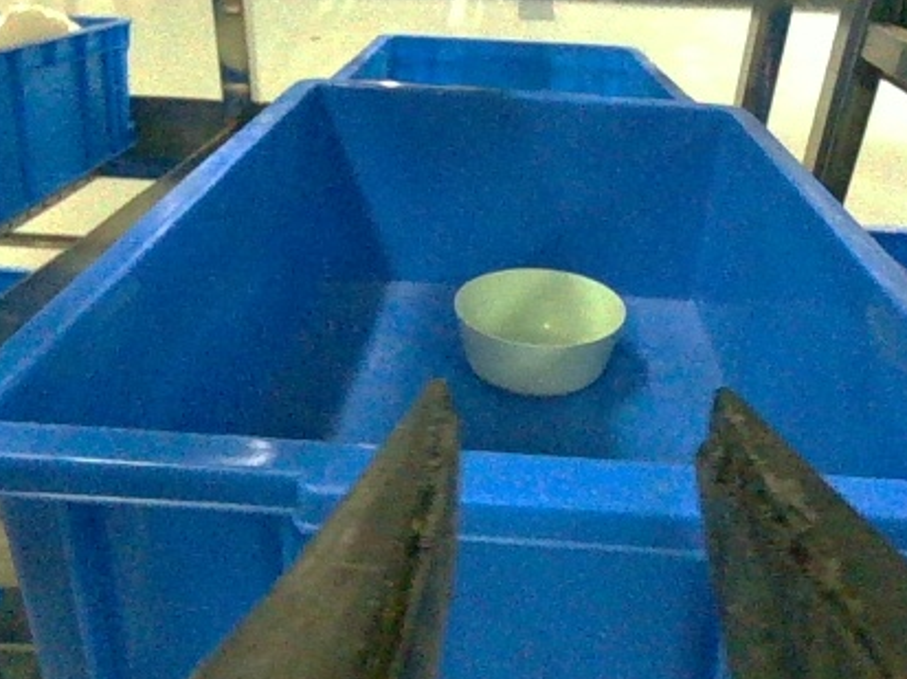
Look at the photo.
Aligning the claw with the big blue crate near (x=110, y=444) in the end effector's frame takes 0.121 meters to the left and 0.110 meters down.
Counting only the direction the gripper points, the big blue crate near (x=110, y=444) is ahead of the jaw tips by 0.105 meters.
